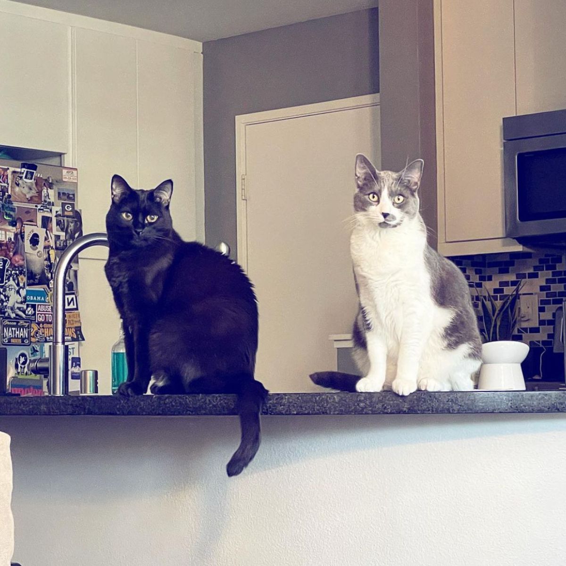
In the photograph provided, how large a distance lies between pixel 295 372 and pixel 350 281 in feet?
1.78

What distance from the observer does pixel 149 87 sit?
181 inches

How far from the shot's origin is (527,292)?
3713 mm

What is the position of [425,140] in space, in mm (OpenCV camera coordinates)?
(578, -578, 3646)

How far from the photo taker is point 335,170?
445 cm

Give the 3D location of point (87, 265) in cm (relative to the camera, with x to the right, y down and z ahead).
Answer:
(-93, -8, 428)

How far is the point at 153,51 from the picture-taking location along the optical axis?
15.2ft

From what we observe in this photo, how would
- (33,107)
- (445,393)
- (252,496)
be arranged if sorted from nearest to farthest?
(445,393), (252,496), (33,107)

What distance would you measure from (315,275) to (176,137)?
1069mm

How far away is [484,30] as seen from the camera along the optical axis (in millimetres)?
3518

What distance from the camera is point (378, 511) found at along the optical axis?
156 cm

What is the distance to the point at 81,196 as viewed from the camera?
14.1 ft

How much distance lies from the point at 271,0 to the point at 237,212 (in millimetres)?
1106

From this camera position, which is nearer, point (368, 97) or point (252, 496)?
point (252, 496)

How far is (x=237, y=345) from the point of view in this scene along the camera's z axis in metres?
1.69

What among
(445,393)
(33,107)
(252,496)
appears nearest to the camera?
(445,393)

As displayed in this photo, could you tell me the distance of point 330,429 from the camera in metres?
1.61

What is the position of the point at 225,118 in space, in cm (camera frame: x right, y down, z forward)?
(-31, -88, 482)

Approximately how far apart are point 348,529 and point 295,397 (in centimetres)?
29

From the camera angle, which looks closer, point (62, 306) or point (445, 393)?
point (445, 393)

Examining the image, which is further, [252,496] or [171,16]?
[171,16]

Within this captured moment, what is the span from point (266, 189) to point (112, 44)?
1.06m

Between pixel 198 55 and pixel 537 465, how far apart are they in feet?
12.7
